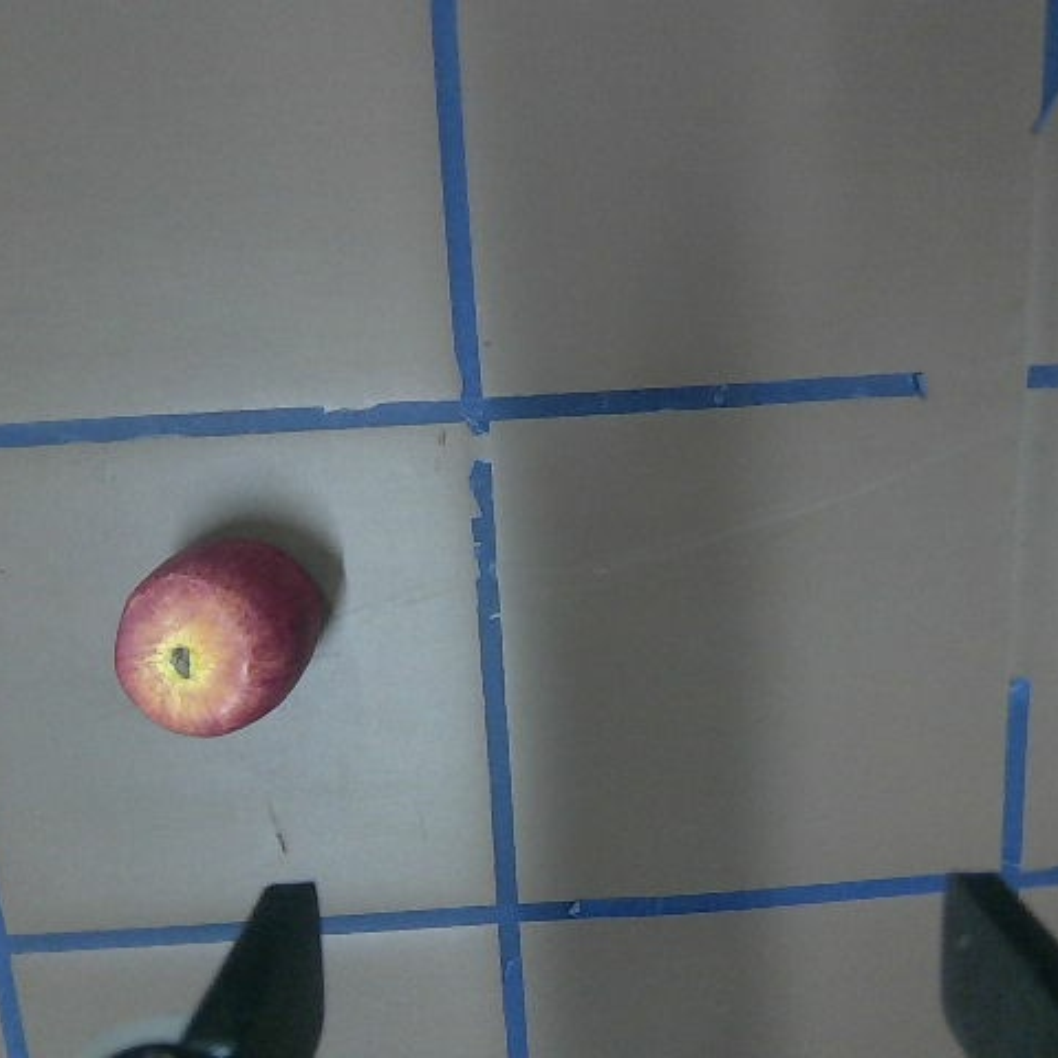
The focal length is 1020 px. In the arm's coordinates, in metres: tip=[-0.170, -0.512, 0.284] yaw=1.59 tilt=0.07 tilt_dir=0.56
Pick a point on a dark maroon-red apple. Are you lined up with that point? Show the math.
Dark maroon-red apple: pixel (219, 627)
Spot straight below the gripper: (554, 549)
Offset right in the image ≈ -0.128 m
Offset up in the image ≈ -0.015 m
Image right, in the arm's axes = (cos(yaw), sin(yaw)) = (cos(1.59), sin(1.59)) = (-0.019, 1.000)
Image up, in the arm's axes = (-sin(yaw), cos(yaw)) = (-1.000, -0.019)
Move = offset right · image right + offset up · image up = -0.128 · (-0.019, 1.000) + (-0.015) · (-1.000, -0.019) = (0.017, -0.128) m
New position = tip + move = (-0.170, -0.512) + (0.017, -0.128) = (-0.153, -0.640) m
Length of the move = √(0.017² + (-0.128)²) = 0.129 m
Lined up (within 0.02 m)? 0.129 ≥ 0.02, so no
